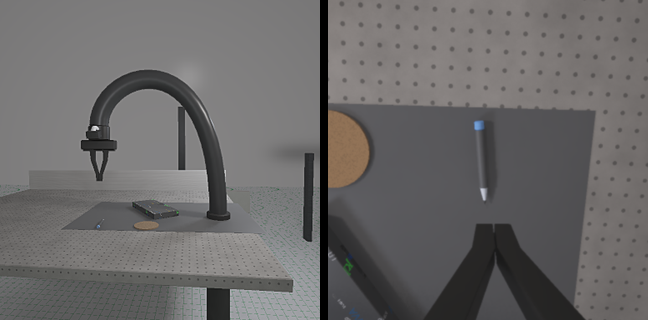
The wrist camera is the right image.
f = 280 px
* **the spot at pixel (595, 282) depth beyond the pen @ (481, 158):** 6 cm.
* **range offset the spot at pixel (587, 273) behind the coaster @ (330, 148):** 6 cm.
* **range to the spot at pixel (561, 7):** 28 cm.
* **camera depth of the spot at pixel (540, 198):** 33 cm.
